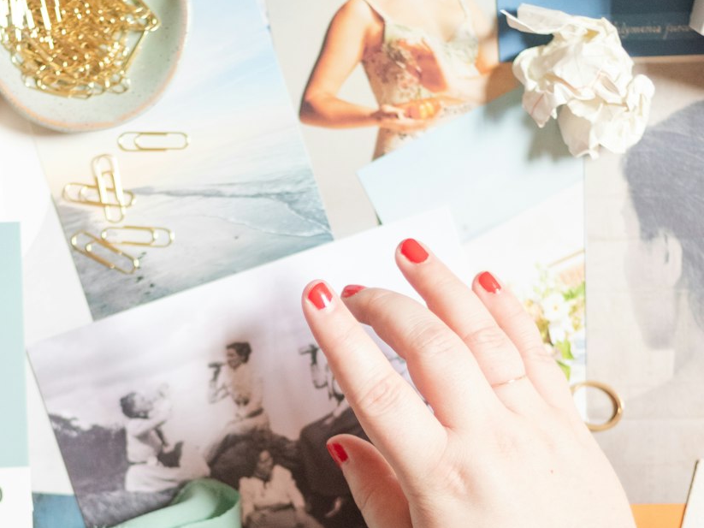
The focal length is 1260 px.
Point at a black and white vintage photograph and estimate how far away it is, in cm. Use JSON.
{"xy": [223, 410], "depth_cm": 51.7}
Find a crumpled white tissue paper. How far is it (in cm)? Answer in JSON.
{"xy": [581, 80], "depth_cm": 49.3}
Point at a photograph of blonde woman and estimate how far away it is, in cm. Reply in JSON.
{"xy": [378, 19], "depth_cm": 51.1}
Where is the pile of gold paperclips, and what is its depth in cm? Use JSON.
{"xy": [72, 16], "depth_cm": 49.7}
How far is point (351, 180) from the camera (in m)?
0.514
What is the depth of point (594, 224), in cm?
52.1
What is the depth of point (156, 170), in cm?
51.2
